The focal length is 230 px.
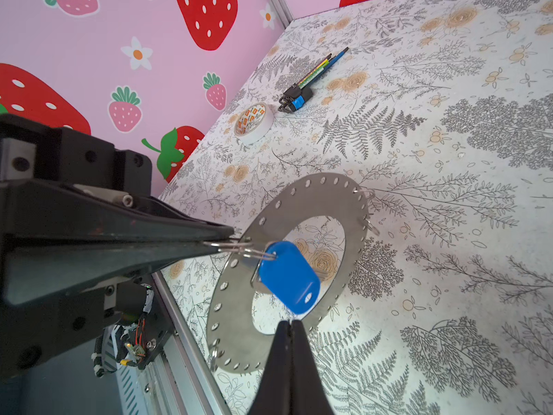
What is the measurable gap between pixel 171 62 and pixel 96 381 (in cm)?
64.4

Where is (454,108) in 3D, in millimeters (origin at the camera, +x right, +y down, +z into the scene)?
(223, -115, 273)

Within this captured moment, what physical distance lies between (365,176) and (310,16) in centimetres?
61.3

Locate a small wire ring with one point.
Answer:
(229, 245)

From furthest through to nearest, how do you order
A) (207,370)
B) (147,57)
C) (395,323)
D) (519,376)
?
(147,57), (207,370), (395,323), (519,376)

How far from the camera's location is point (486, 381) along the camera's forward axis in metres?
0.165

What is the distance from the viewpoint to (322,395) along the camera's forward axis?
61 mm

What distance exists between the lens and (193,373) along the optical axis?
31.9 cm

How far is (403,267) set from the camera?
0.752 feet

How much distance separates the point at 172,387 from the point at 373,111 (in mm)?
462

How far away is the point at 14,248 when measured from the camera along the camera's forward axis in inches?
3.74

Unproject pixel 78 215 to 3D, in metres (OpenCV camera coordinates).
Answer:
(-0.077, 0.003, 0.096)

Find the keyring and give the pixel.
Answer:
(322,190)

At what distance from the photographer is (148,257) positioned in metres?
0.098

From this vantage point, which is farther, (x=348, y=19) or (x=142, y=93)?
(x=142, y=93)

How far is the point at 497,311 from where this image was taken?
0.177 m

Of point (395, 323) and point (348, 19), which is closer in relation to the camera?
point (395, 323)

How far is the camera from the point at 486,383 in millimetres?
164

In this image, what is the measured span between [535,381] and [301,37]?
2.319 feet

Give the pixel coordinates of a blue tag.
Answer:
[288, 276]
